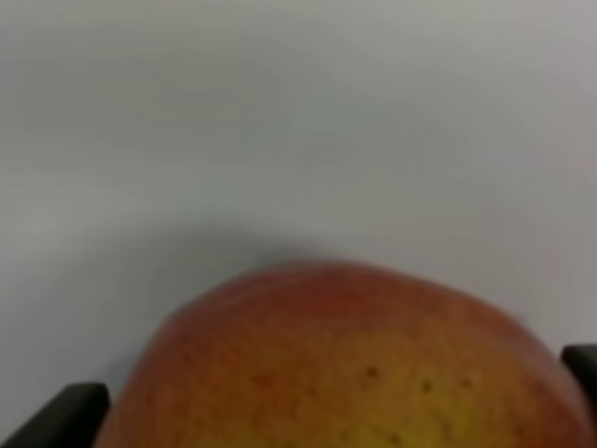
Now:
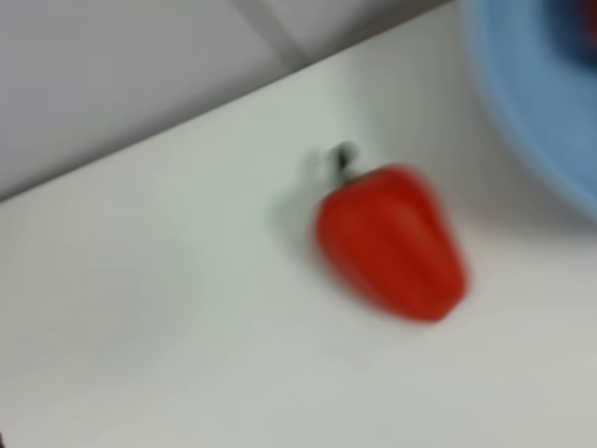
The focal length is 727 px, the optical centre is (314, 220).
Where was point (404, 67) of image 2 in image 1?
out of view
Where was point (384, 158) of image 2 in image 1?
out of view
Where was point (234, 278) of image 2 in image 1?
out of view
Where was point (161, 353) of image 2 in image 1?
out of view
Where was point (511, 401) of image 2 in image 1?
out of view
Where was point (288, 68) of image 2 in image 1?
out of view
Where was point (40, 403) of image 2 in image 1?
out of view
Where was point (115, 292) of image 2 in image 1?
out of view
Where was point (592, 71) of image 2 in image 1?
out of view
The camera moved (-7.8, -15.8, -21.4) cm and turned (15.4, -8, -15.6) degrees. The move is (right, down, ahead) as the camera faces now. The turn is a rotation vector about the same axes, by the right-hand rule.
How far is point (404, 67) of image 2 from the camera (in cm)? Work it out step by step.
In image 1: out of view, so can't triangulate
Depth by eye ≈ 39.5 cm
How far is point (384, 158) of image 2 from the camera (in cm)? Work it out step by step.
In image 1: out of view, so can't triangulate
Depth by eye ≈ 39.0 cm
